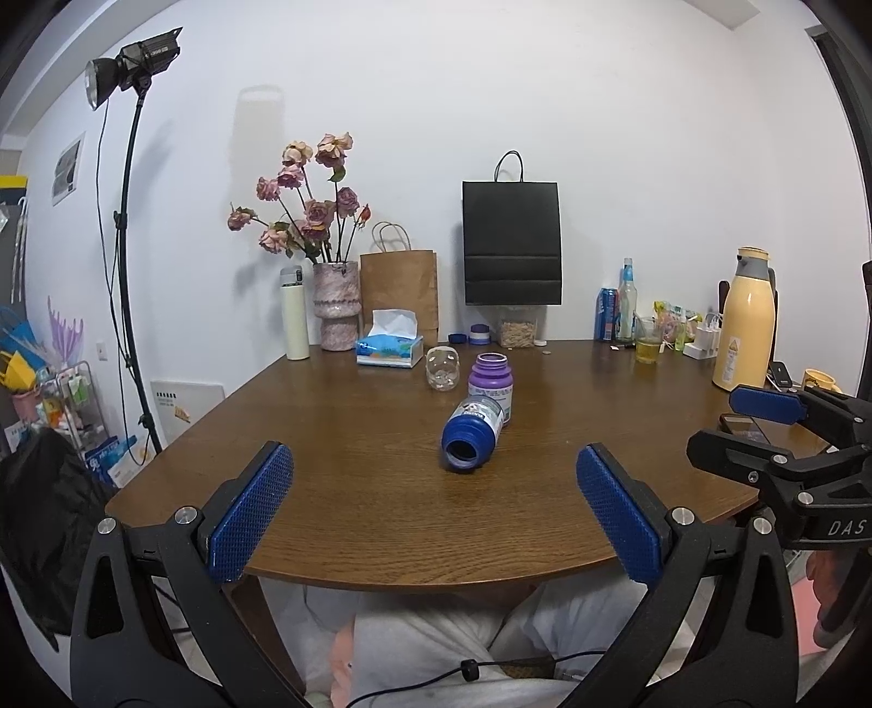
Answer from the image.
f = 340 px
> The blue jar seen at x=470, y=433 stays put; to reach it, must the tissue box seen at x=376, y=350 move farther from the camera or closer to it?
closer
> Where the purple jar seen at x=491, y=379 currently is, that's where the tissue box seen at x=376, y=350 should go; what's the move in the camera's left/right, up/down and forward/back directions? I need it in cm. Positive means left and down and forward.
(-20.2, +3.6, -29.1)
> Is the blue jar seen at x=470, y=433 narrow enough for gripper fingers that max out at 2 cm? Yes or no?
no
